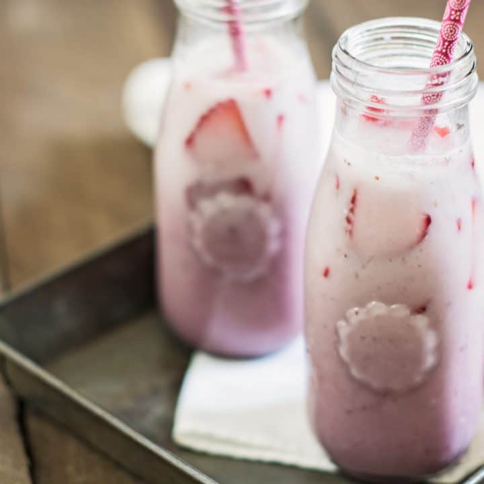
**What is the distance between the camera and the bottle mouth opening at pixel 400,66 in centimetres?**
48.8

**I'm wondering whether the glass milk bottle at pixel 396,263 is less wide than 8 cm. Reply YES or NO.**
YES

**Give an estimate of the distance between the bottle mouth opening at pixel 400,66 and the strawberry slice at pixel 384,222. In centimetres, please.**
5.4

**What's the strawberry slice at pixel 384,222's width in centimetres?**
2.6

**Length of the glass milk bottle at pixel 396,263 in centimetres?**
14.6

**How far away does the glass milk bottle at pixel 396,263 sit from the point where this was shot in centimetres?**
47.3

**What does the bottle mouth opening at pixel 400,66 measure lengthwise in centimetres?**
4.4

